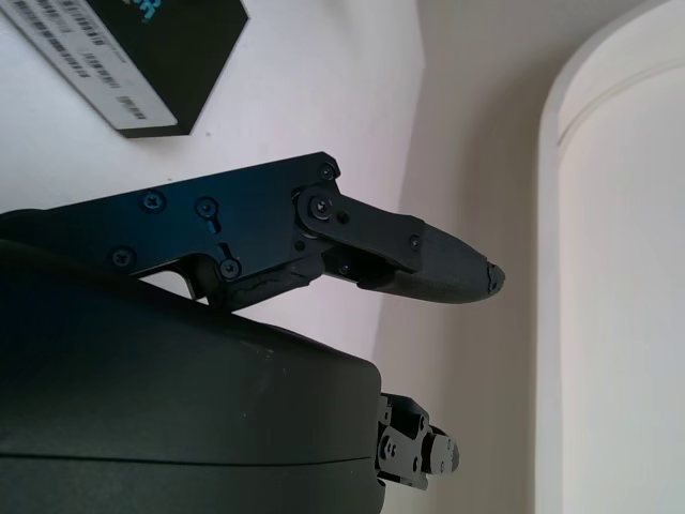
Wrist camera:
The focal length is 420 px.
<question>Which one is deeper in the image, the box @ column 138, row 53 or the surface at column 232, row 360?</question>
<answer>The box @ column 138, row 53.</answer>
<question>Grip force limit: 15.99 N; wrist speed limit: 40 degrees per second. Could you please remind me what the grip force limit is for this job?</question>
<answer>The grip force limit is 15.99 N.</answer>
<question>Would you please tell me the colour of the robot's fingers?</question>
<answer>Black</answer>
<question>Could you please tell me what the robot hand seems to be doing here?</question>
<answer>Hovering near a white container, holding nothing visible</answer>
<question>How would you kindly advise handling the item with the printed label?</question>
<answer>Grip its sides gently, avoiding the label</answer>
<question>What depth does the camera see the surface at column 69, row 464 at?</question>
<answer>~0.048 m.</answer>
